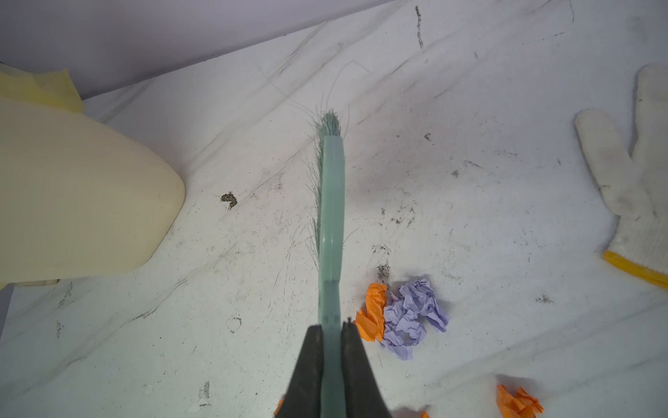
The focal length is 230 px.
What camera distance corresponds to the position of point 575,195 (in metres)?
0.244

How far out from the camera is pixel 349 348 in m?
0.077

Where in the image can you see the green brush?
[331, 199]

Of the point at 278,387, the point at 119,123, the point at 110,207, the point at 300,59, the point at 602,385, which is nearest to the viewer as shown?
the point at 602,385

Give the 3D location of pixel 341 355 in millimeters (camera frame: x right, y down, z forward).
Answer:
(4, 48, 79)

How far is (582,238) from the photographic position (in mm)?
234

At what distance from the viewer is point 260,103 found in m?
0.396

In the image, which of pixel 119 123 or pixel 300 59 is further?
pixel 119 123

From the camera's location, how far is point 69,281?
0.440 meters

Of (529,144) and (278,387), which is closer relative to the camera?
(529,144)

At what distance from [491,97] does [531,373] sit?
282 millimetres

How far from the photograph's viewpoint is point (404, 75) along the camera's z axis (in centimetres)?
33.0

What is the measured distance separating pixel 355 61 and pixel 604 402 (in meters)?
0.445

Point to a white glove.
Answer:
[632, 188]

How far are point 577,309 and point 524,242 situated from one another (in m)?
0.068

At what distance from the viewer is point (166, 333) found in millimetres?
352

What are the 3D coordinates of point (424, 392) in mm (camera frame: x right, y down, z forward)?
(100, 187, 246)

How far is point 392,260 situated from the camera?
283 millimetres

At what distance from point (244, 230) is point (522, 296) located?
1.137ft
